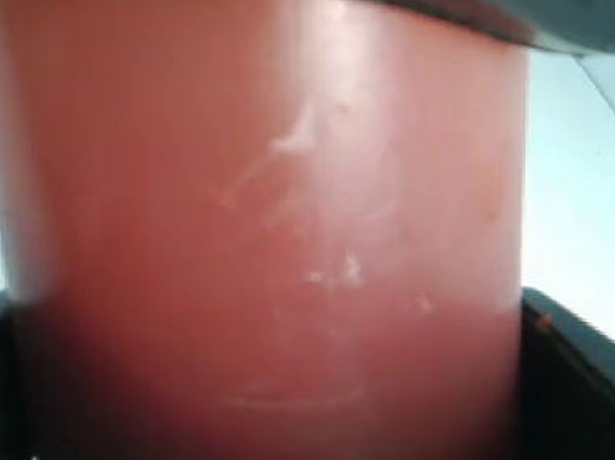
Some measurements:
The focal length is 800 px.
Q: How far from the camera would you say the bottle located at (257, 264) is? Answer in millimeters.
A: 78mm
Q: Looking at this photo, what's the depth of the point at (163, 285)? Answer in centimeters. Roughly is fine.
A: 8cm
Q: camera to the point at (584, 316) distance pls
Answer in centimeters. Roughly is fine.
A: 42cm
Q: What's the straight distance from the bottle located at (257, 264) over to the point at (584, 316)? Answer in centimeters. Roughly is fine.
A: 38cm
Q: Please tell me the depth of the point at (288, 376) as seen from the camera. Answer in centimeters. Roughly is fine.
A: 9cm
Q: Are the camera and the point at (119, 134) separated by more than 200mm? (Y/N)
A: N
